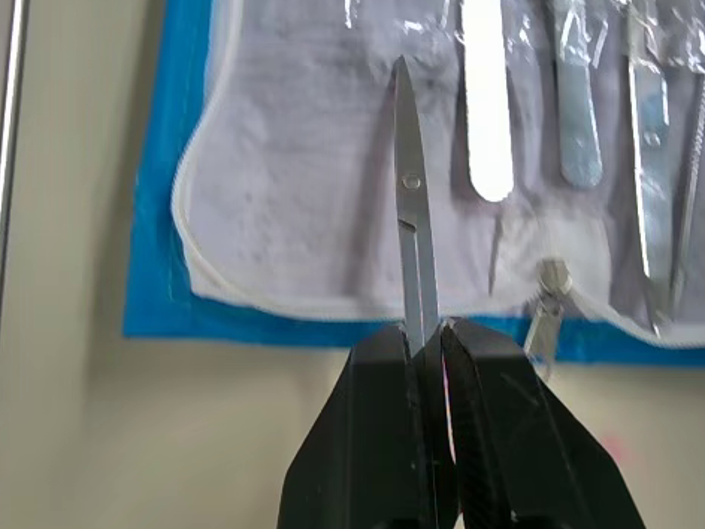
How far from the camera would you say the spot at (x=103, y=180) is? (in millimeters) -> 138 millimeters
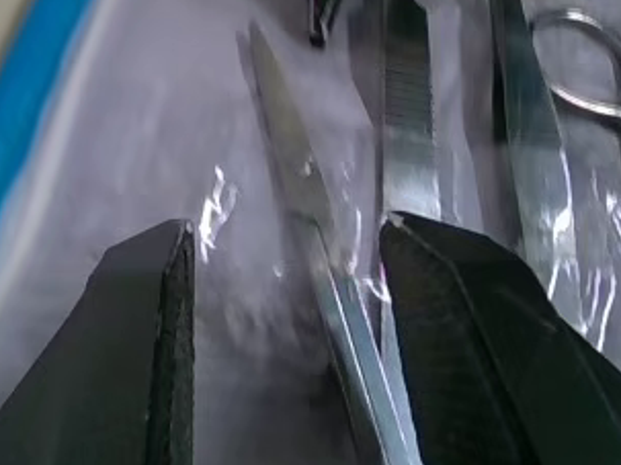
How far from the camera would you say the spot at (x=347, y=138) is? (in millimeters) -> 140 millimeters
